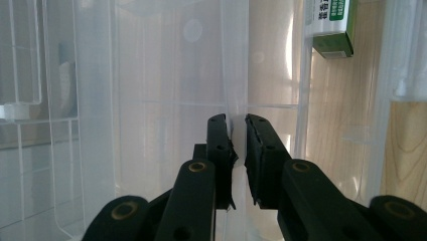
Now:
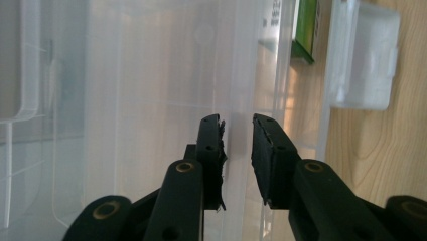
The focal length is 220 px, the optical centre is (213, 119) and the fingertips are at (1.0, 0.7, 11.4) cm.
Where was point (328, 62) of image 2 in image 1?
[385, 54]
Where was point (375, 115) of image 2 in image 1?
[422, 108]
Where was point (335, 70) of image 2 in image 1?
[396, 63]
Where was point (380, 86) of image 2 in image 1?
out of view
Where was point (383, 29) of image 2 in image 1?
out of view
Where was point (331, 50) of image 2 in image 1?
[392, 41]
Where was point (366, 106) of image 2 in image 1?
[418, 99]
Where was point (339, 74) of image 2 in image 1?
[401, 67]
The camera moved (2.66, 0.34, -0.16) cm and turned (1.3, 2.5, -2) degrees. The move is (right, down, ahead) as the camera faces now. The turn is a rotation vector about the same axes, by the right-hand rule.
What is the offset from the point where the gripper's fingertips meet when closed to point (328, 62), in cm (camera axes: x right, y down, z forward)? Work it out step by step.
Match in image 1: (385, 54)
Lens distortion: small
Without the rotation = (385, 54) rotated by (-1.3, -2.5, 2) degrees = (371, 67)
Parallax in x = 371 - 328 = 43 px
Pixels from centre = 371 - 213 = 158 px
Depth = (focal length * move right - pixels from centre * move ahead) / parallax = (220 * 2.66 - 158 * (-0.16)) / 43 = (585.2 - (-25.28)) / 43 = 610.48 / 43 = 14.2 cm
Right of the camera = (x - centre x) * depth / focal length = (328 - 213) * 14.2 / 220 = 7.4 cm
Down from the camera = (y - centre y) * depth / focal length = (62 - 119) * 14.2 / 220 = -3.7 cm
From the fingertips = (right, down, depth) - fingertips = (7.4, -3.7, 14.2) - (1.0, 0.7, 11.4) = (6.4, -4.4, 2.8) cm
Is that point where the fingertips would close? no
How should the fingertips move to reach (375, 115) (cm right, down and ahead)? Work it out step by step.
Match in image 1: (422, 108)
Lens distortion: small
Without the rotation = (422, 108) rotated by (-1.3, -2.5, 2) degrees = (405, 120)
Parallax in x = 405 - 375 = 30 px
Pixels from centre = 405 - 213 = 192 px
Depth = (focal length * move right - pixels from centre * move ahead) / parallax = (220 * 2.66 - 192 * (-0.16)) / 30 = (585.2 - (-30.72)) / 30 = 615.92 / 30 = 20.5 cm
Right of the camera = (x - centre x) * depth / focal length = (375 - 213) * 20.5 / 220 = 15.1 cm
Down from the camera = (y - centre y) * depth / focal length = (115 - 119) * 20.5 / 220 = -0.4 cm
From the fingertips = (right, down, depth) - fingertips = (15.1, -0.4, 20.5) - (1.0, 0.7, 11.4) = (14.1, -1.1, 9.1) cm
Is that point where the fingertips would close? no
